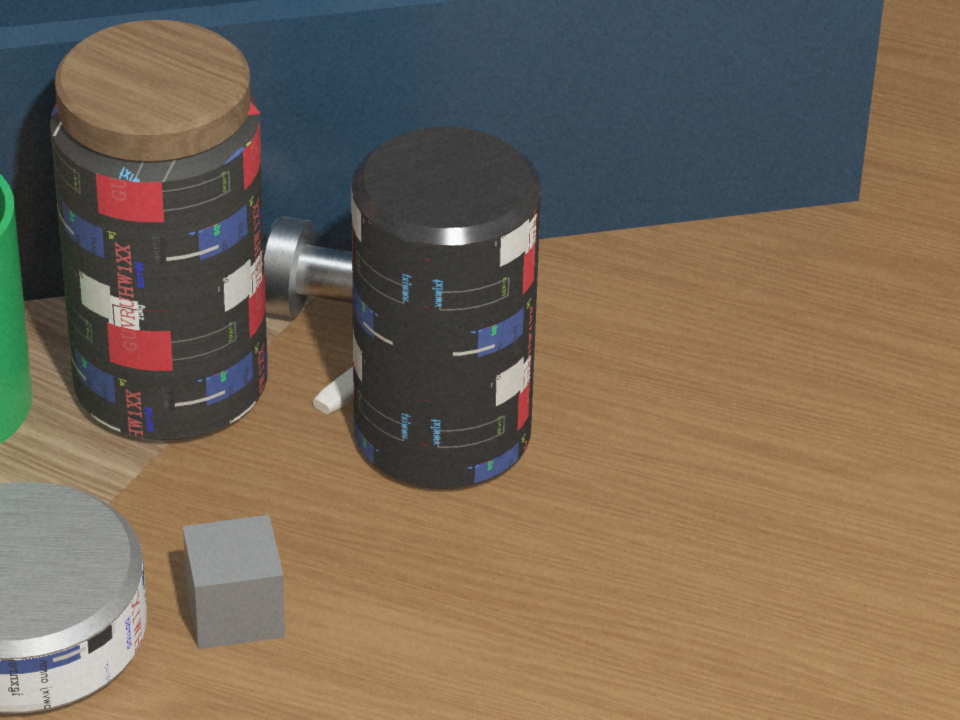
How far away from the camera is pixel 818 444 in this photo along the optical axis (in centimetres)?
116.9

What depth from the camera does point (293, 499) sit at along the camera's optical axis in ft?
3.744

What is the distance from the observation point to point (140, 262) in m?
1.100

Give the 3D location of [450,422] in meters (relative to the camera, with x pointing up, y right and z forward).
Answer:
(-0.022, -0.011, 1.120)

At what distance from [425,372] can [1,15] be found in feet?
1.164

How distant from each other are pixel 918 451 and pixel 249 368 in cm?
25.1

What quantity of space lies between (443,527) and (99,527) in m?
0.130

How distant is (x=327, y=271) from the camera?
1.199 meters

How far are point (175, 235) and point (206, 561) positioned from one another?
11.5cm

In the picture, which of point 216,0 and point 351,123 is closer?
point 351,123

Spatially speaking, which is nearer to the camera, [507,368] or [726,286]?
[507,368]

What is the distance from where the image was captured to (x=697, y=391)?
1190mm

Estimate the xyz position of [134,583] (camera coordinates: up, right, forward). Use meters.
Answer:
(-0.076, -0.117, 1.061)

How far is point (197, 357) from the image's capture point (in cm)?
113.2

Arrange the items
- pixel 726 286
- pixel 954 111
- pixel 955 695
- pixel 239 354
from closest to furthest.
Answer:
pixel 955 695, pixel 239 354, pixel 726 286, pixel 954 111

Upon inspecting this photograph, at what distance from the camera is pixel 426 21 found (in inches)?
46.31

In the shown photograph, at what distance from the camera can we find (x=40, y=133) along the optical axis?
117.2 cm
